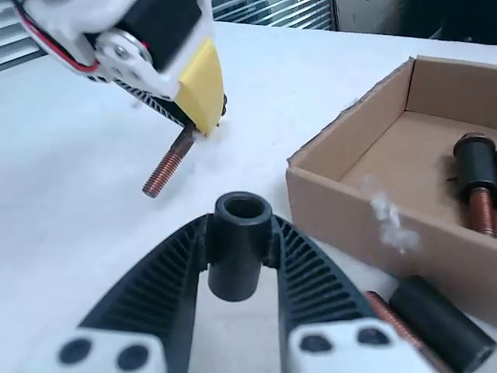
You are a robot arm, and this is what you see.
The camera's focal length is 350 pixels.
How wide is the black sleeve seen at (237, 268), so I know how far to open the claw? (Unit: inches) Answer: 0.9in
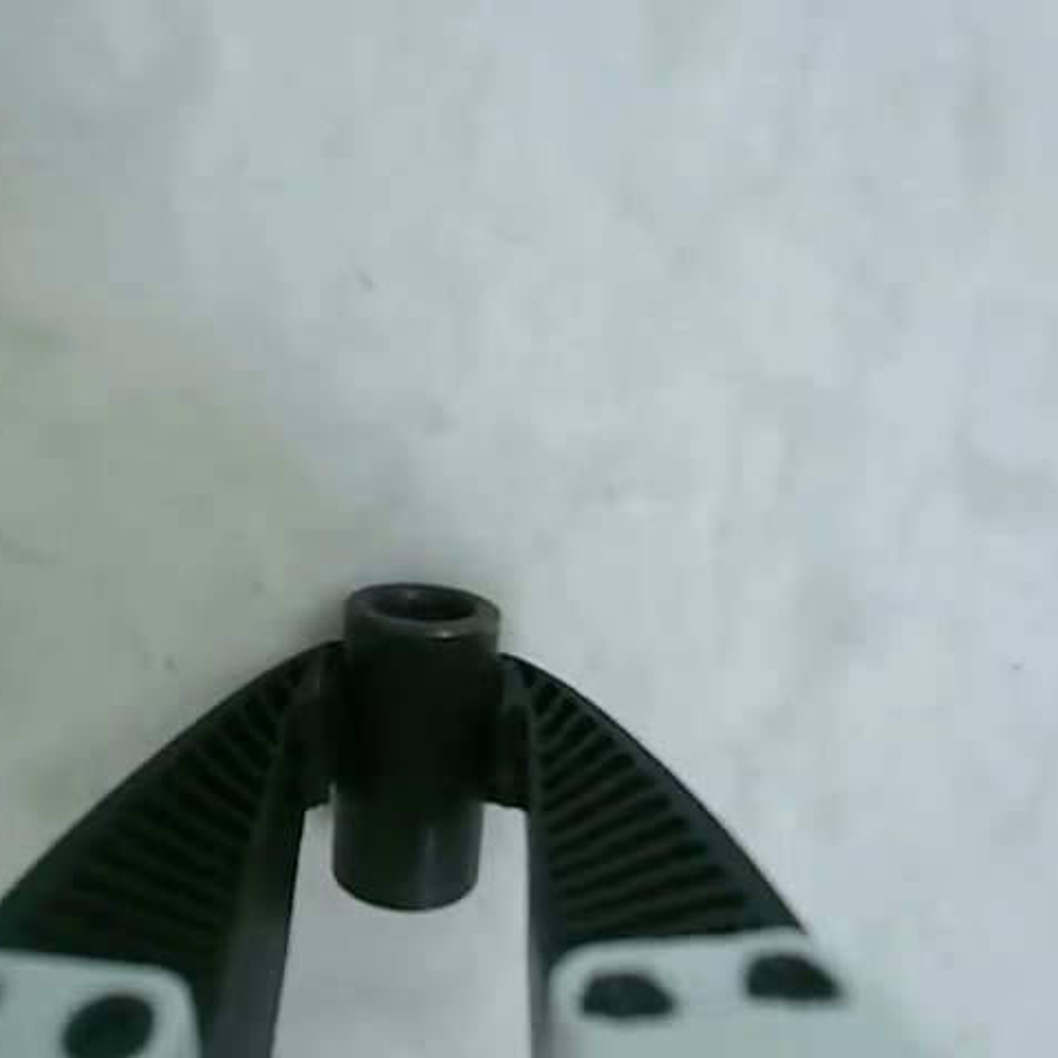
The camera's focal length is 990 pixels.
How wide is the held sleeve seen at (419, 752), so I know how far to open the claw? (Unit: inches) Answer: 0.8in
